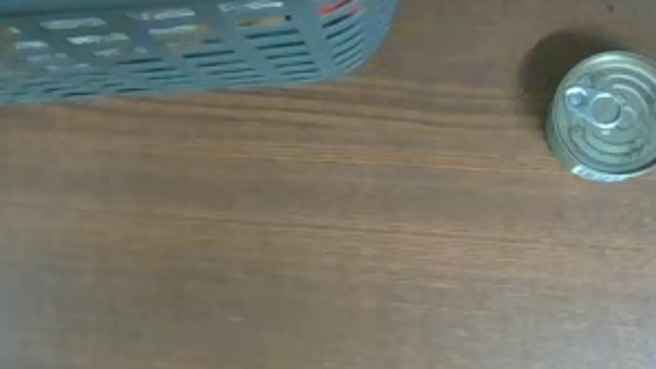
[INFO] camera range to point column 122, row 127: 19.6 inches
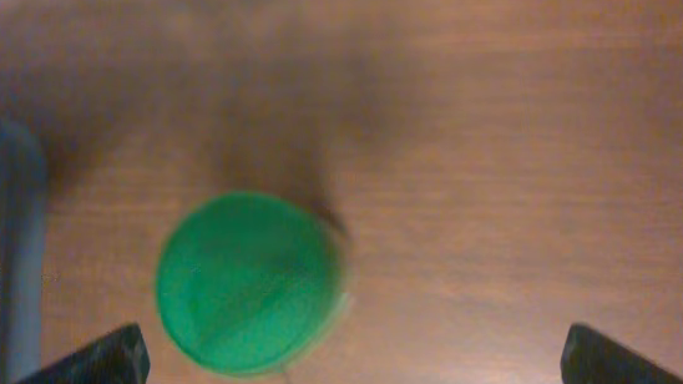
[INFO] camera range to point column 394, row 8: 9.7 inches
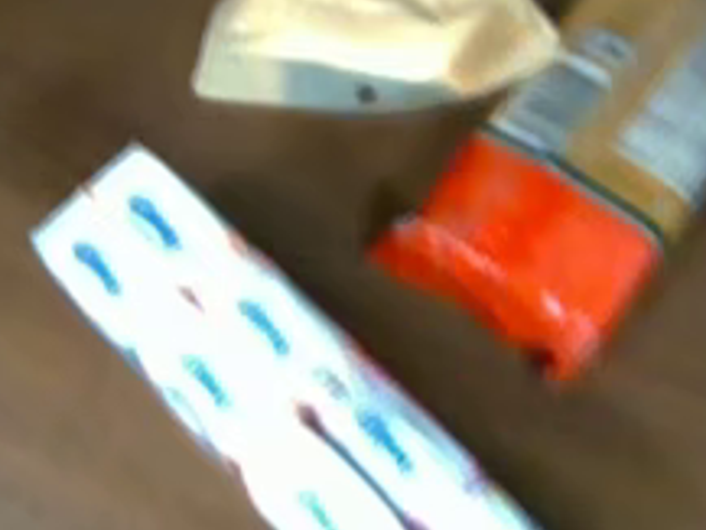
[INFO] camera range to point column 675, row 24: 16.8 inches
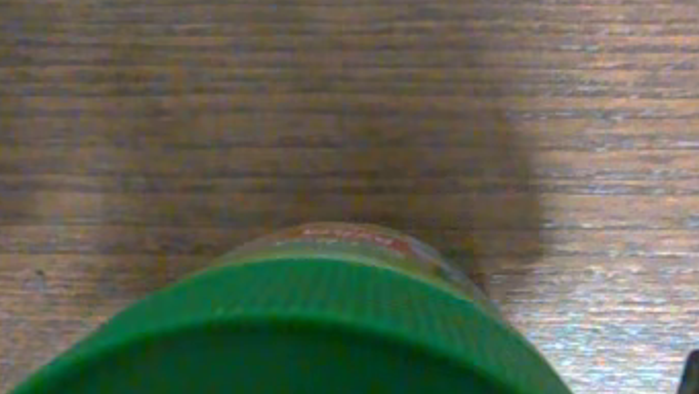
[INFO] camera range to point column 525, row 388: 2.0 inches
